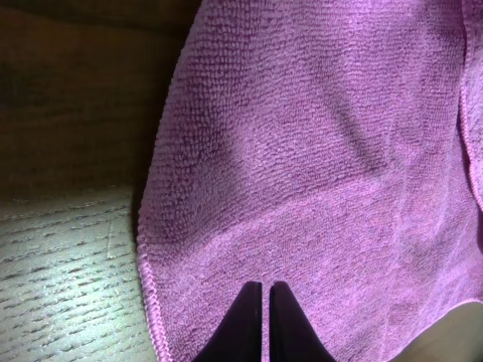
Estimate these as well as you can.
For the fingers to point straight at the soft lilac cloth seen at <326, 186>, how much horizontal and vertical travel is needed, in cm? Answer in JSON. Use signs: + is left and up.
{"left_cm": -2.9, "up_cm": 0.7}
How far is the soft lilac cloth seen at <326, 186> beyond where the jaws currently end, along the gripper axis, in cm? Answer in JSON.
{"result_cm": 5.8}
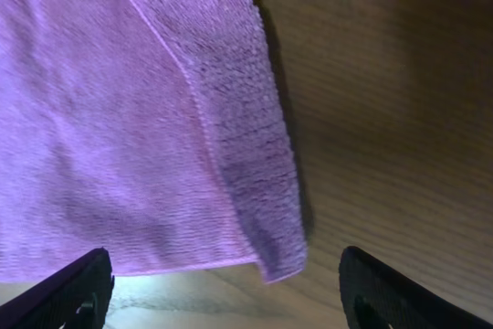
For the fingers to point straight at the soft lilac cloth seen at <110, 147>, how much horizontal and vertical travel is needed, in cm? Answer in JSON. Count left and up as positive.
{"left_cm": 5.9, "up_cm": 1.3}
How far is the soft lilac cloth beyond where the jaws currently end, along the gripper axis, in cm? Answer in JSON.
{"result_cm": 7.5}
